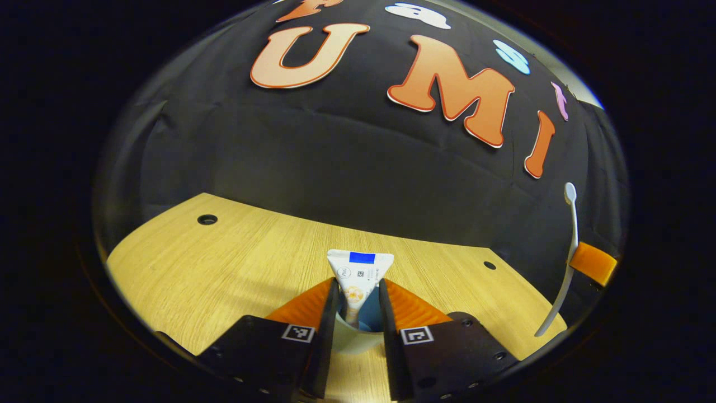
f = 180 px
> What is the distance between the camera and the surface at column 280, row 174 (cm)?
43.1 centimetres
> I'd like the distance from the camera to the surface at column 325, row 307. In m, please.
0.101 metres
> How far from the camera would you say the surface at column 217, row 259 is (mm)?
240 millimetres
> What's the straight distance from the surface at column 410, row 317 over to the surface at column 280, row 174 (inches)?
17.7 inches
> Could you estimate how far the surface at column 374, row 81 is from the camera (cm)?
33.9 centimetres
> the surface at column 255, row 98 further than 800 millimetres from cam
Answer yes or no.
no
